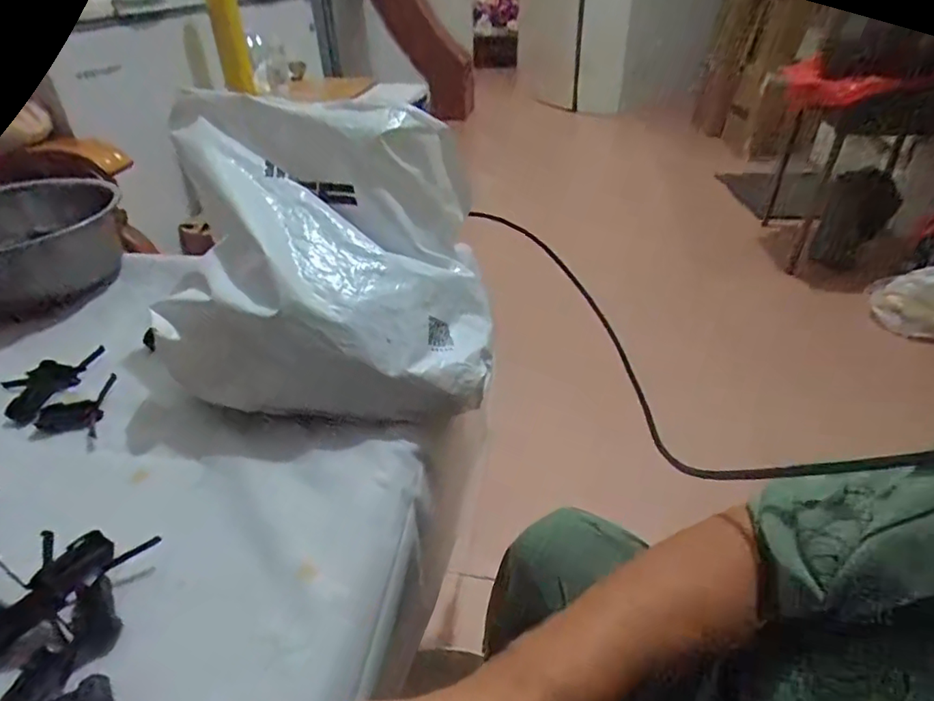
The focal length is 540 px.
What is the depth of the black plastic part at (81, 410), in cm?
47.2
